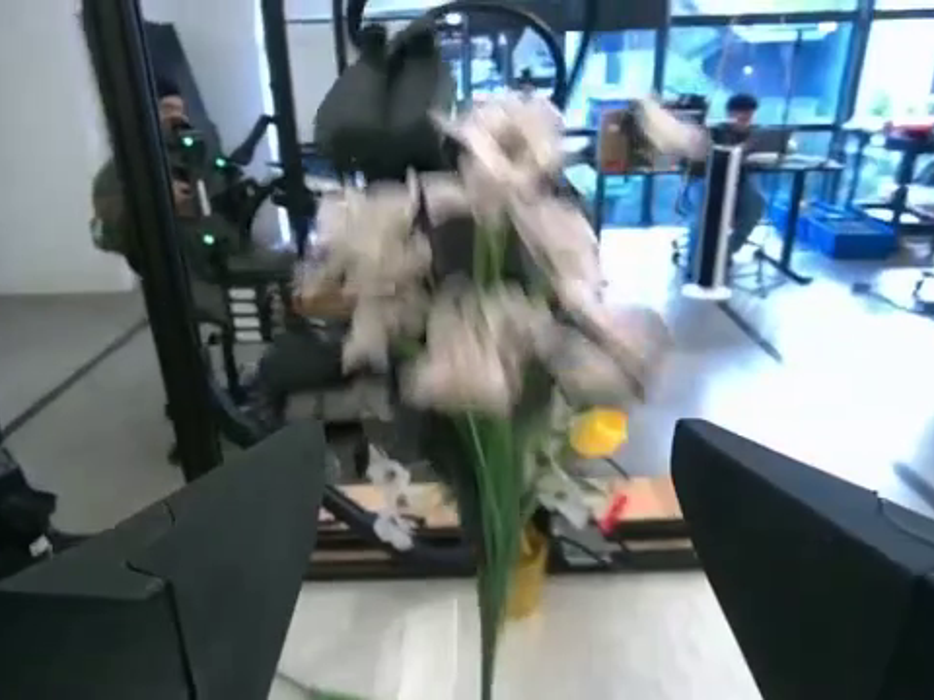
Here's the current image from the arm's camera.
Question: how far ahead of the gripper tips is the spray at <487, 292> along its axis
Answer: 0.139 m

